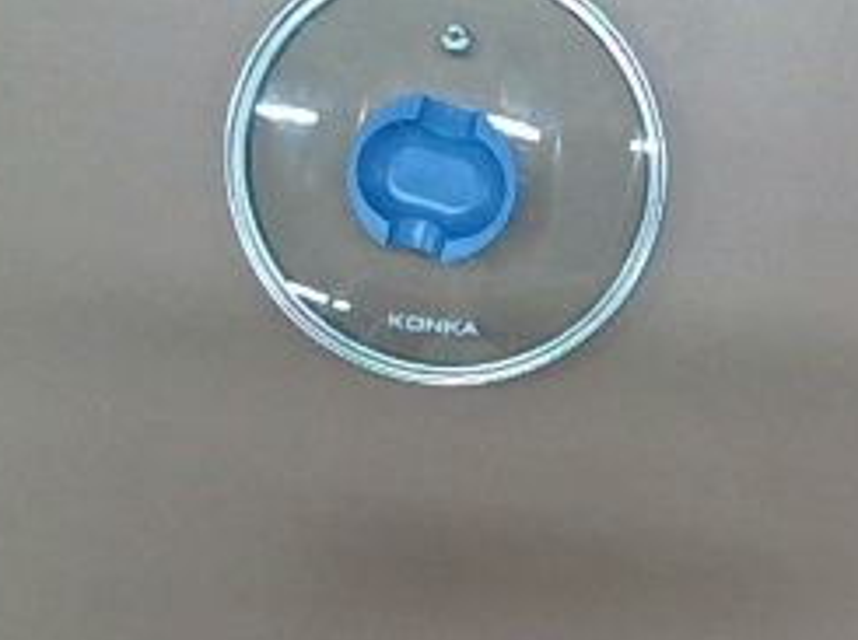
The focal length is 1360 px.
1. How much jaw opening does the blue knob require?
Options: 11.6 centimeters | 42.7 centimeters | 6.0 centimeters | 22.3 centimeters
6.0 centimeters
